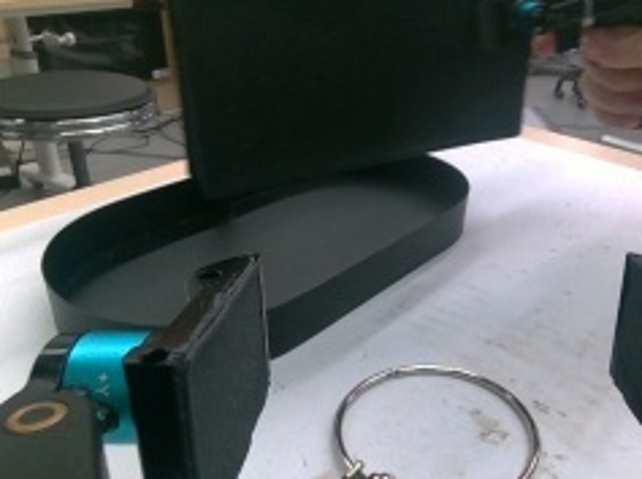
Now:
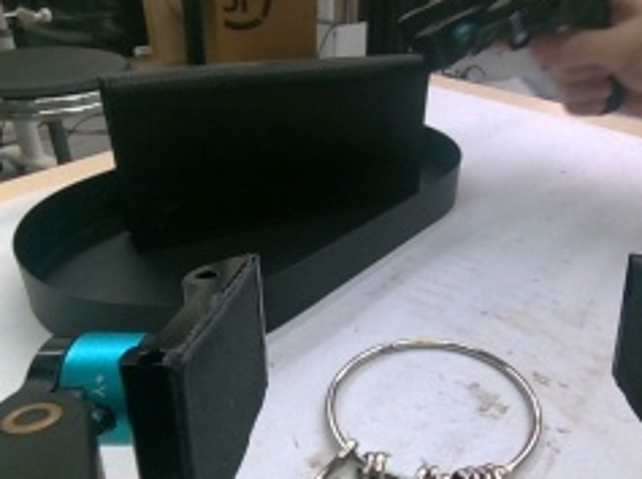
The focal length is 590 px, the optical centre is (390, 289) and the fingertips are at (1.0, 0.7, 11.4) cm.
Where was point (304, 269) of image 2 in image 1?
[317, 290]
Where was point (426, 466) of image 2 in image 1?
out of view
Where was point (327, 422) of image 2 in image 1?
[335, 443]
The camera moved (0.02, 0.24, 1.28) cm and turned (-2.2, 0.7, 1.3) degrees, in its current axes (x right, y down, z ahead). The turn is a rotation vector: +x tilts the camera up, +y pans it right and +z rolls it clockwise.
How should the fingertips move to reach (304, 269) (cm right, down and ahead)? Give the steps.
Match in image 1: (317, 290)
Lens distortion: small
With the camera's turn undone = (317, 290) rotated by (2.2, -0.7, -1.3) degrees = (309, 269)
Disparity in x = 309 - 304 = 5 px, too small to triangulate
Depth ≈ 28.3 cm
Right of the camera = (x - centre x) * depth / focal length = (304 - 390) * 28.3 / 590 = -4.1 cm
Down from the camera = (y - centre y) * depth / focal length = (269 - 289) * 28.3 / 590 = -1.0 cm
Offset = (right, down, depth) - fingertips = (-4.1, -1.0, 28.3) - (1.0, 0.7, 11.4) = (-5.1, -1.7, 16.9) cm
Between the fingers? no
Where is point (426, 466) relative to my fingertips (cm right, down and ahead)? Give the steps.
Match in image 1: out of view, so can't triangulate
Depth ≈ 21.0 cm
Right of the camera = (x - centre x) * depth / focal length = (426 - 390) * 21.0 / 590 = 1.3 cm
Down from the camera = (y - centre y) * depth / focal length = (466 - 289) * 21.0 / 590 = 6.3 cm
Offset = (right, down, depth) - fingertips = (1.3, 6.3, 21.0) - (1.0, 0.7, 11.4) = (0.3, 5.6, 9.6) cm
Between the fingers? no
